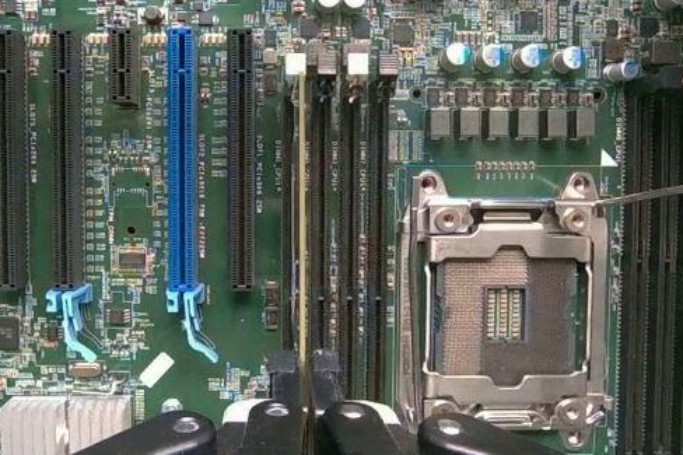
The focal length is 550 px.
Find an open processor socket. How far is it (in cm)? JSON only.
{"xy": [503, 308], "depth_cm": 19.9}
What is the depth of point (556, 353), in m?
0.199
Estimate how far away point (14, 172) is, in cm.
19.2
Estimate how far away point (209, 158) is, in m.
0.198
